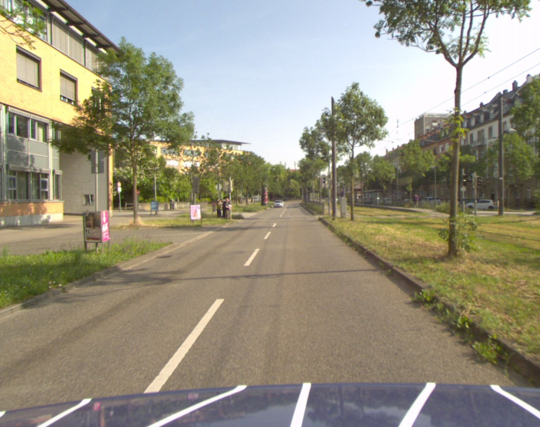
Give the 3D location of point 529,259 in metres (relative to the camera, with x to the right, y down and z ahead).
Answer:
(6.37, 1.12, 8.34)

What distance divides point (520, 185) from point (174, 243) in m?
56.3

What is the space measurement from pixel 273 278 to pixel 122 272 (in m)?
3.94

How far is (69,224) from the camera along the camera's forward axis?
79.4 feet

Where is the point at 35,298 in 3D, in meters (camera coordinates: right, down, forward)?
(-3.83, 1.41, 6.64)

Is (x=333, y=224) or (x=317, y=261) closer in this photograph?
(x=317, y=261)

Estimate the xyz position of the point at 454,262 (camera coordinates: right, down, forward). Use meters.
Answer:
(3.74, 0.98, 7.00)

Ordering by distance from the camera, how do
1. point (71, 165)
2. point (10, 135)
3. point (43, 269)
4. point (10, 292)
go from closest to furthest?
1. point (10, 292)
2. point (43, 269)
3. point (10, 135)
4. point (71, 165)

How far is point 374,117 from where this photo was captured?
65.4 ft

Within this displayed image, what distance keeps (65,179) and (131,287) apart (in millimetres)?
27965

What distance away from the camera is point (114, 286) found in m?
8.17

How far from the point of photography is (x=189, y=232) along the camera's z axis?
19892 mm

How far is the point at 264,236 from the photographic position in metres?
16.4

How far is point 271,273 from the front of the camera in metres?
8.32

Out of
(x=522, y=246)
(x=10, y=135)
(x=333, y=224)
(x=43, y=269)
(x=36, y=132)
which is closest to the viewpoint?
(x=43, y=269)

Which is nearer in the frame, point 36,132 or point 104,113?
point 104,113

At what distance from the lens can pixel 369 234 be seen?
14079mm

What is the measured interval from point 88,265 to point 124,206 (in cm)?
4372

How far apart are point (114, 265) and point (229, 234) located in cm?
898

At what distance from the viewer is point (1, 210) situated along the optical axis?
67.4 ft

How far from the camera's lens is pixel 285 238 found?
602 inches

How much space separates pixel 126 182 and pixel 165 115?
31.2 meters
